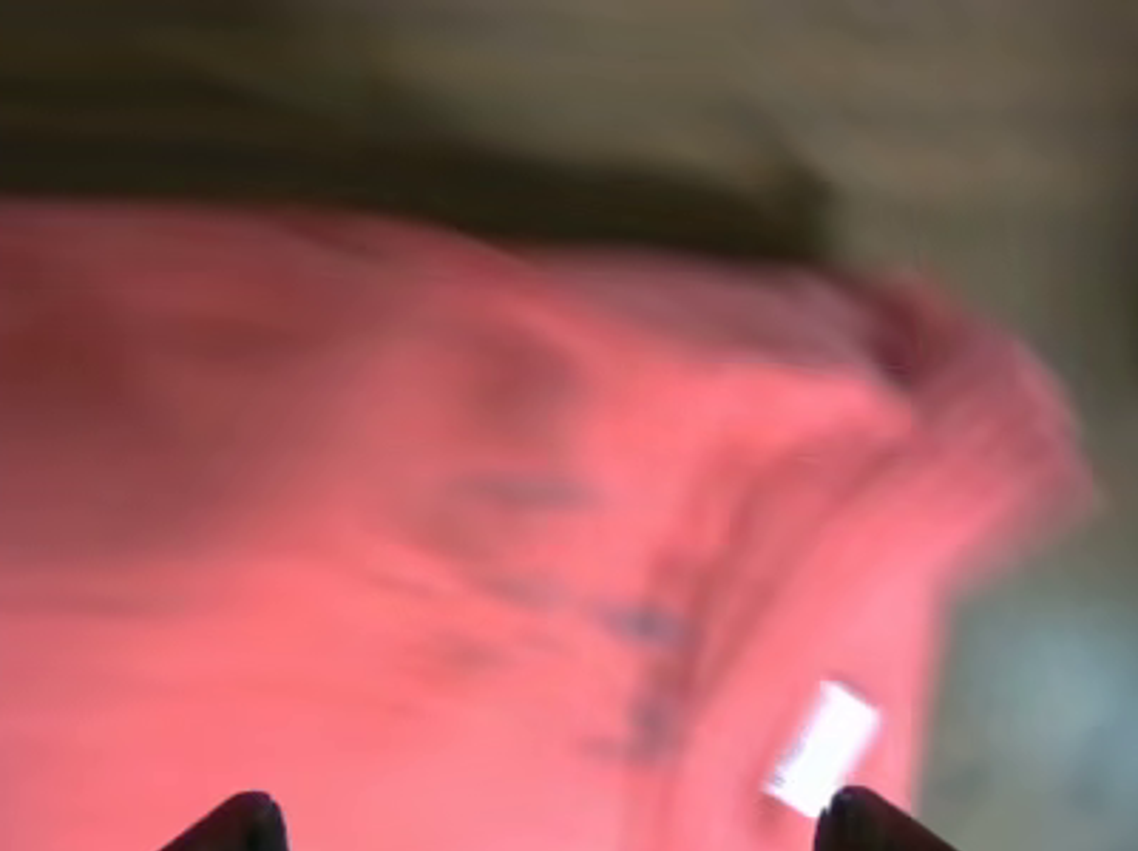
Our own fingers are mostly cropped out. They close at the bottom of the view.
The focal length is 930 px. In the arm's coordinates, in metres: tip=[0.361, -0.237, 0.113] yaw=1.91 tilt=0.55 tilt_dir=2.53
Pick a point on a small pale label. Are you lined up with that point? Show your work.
Small pale label: pixel (835, 738)
Where the gripper would land: (305, 594)
Gap right in the image ~ 0.120 m
Gap up in the image ~ -0.041 m
Image right, in the arm's axes = (cos(yaw), sin(yaw)) = (cos(1.91), sin(1.91)) = (-0.333, 0.943)
Image up, in the arm's axes = (-sin(yaw), cos(yaw)) = (-0.943, -0.333)
Move = gap right * image right + gap up * image up = 0.120 * (-0.333, 0.943) + (-0.041) * (-0.943, -0.333) = (-0.001, 0.127) m
New position = tip + move = (0.361, -0.237) + (-0.001, 0.127) = (0.360, -0.110) m
Distance to move = sqrt((-0.001)**2 + 0.127**2) = 0.127 m
Lined up (within 0.02 m)? 0.127 >= 0.02, so no
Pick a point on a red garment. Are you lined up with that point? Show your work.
Red garment: pixel (407, 526)
Where the gripper would land: (305, 594)
Gap right in the image ~ 0.022 m
Gap up in the image ~ 0.014 m
Image right, in the arm's axes = (cos(yaw), sin(yaw)) = (cos(1.91), sin(1.91)) = (-0.333, 0.943)
Image up, in the arm's axes = (-sin(yaw), cos(yaw)) = (-0.943, -0.333)
Move = gap right * image right + gap up * image up = 0.022 * (-0.333, 0.943) + 0.014 * (-0.943, -0.333) = (-0.021, 0.016) m
New position = tip + move = (0.361, -0.237) + (-0.021, 0.016) = (0.340, -0.221) m
Distance to move = sqrt((-0.021)**2 + 0.016**2) = 0.026 m
Lined up (within 0.02 m)? 0.026 >= 0.02, so no
